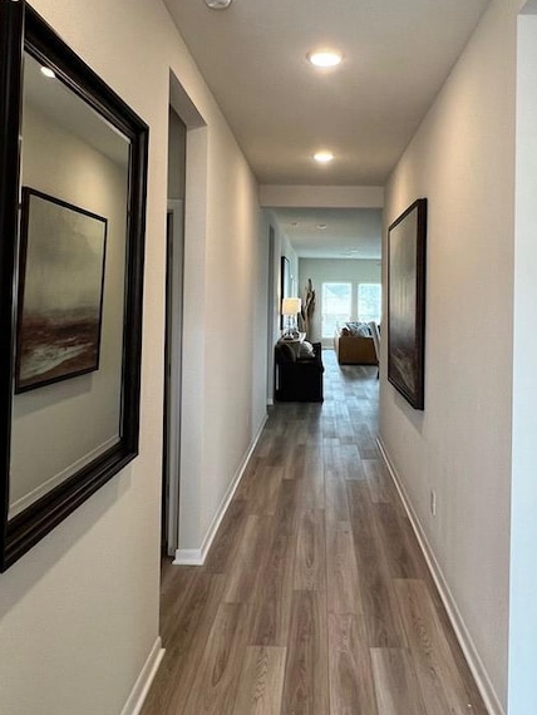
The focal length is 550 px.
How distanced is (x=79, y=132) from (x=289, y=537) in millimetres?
2733

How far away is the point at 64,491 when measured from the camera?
136cm

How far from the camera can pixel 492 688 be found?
1969 mm

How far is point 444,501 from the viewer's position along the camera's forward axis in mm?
2731

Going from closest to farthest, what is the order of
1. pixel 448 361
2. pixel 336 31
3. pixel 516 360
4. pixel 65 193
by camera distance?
pixel 65 193
pixel 516 360
pixel 336 31
pixel 448 361

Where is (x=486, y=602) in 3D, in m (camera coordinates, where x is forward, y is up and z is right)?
(2.05, -0.88, 0.79)

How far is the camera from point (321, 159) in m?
4.30

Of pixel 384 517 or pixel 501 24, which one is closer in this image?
pixel 501 24

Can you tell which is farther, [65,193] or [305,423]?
[305,423]

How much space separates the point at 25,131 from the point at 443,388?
2255 mm

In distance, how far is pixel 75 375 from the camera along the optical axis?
139cm

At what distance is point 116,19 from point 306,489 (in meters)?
3.46

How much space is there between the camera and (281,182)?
5.30m

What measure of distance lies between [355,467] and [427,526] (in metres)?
1.67

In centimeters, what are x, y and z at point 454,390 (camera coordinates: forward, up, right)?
(252, -15, 86)

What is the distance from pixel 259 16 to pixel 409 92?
1.10 m

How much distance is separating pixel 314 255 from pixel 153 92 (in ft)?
39.1

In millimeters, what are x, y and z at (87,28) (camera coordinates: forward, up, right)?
(1349, 837, -460)

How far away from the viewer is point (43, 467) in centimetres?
127

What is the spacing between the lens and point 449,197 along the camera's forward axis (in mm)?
2573

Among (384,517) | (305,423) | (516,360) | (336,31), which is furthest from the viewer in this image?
(305,423)

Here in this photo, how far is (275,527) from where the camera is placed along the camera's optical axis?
141 inches

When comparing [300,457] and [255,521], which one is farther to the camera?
[300,457]
